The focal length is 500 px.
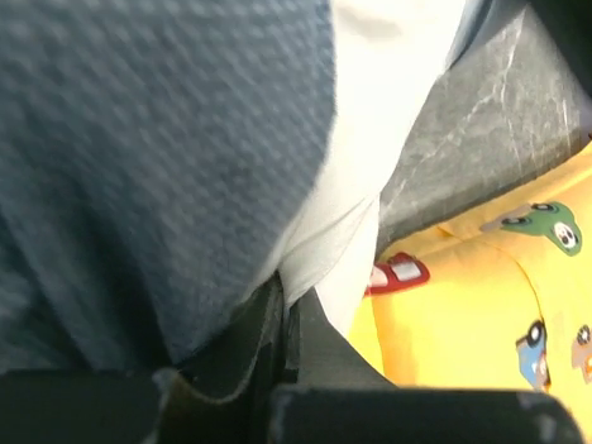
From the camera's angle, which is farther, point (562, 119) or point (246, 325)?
point (562, 119)

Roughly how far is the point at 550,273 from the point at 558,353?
2.45 inches

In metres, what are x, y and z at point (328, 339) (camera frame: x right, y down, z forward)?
(0.006, 0.023, 0.095)

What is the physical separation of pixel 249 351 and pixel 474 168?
41.5 centimetres

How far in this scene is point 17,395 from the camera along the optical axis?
3.4 centimetres

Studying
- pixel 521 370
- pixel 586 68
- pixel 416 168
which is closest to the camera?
pixel 586 68

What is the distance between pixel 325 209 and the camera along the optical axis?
0.145 meters

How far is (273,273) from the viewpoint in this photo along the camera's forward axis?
13.9cm

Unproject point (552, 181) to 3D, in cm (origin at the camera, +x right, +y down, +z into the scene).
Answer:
(24.6, -3.9, 46.6)

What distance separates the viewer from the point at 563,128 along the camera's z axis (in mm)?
570

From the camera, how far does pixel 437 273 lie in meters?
0.323

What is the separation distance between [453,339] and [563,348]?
4.66 inches

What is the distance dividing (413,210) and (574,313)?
0.493 ft

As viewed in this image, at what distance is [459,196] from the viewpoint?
44.3cm

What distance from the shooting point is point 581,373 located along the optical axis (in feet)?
1.305

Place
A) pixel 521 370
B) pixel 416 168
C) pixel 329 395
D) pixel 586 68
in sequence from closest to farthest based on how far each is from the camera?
1. pixel 329 395
2. pixel 586 68
3. pixel 521 370
4. pixel 416 168

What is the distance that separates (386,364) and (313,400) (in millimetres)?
321

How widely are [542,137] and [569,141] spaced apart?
0.239 feet

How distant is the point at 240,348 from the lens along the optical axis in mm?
91

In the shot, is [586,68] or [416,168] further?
[416,168]

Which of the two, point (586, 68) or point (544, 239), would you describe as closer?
point (586, 68)

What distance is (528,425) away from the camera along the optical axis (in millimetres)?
31

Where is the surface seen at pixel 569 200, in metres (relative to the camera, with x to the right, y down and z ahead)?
(0.245, -0.019, 0.433)
